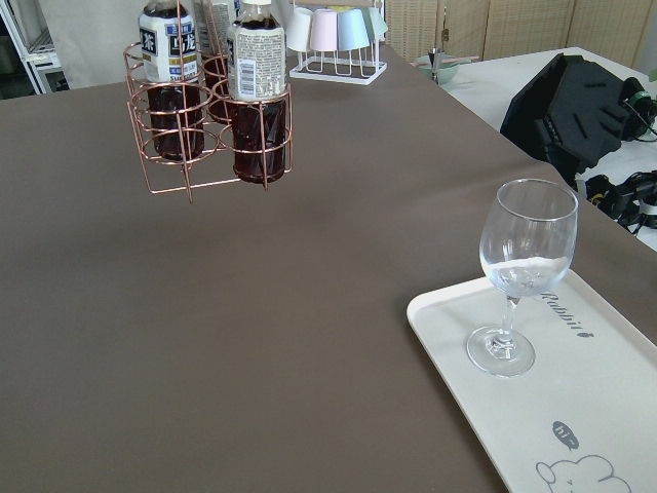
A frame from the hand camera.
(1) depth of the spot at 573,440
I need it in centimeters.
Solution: approximately 43 cm
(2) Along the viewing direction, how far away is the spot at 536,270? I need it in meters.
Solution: approximately 0.40 m
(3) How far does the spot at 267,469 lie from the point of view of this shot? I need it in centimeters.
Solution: approximately 43 cm
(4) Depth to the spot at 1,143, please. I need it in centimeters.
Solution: approximately 106 cm
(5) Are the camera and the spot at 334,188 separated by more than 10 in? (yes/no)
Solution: yes
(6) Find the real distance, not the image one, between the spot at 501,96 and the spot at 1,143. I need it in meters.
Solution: approximately 1.25 m
